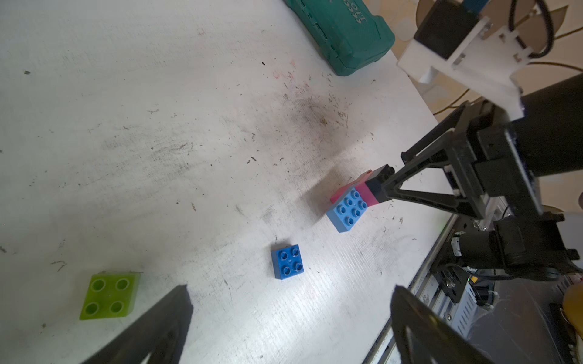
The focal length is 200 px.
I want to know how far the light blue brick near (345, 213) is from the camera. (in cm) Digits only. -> 25.0
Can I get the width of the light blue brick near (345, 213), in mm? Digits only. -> 36
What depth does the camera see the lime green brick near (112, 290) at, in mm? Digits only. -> 170
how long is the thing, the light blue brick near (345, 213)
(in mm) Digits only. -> 51
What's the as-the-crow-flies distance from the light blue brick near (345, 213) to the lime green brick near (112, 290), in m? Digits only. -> 0.237
